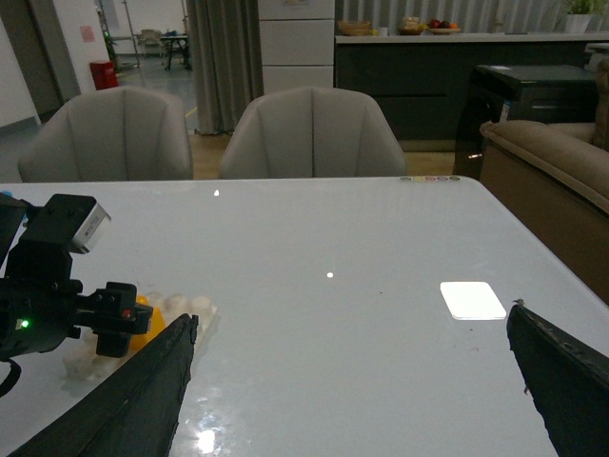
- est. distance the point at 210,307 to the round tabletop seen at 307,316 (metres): not in the image
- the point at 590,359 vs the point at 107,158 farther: point at 107,158
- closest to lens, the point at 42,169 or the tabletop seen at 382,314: tabletop seen at 382,314
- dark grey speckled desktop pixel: not in view
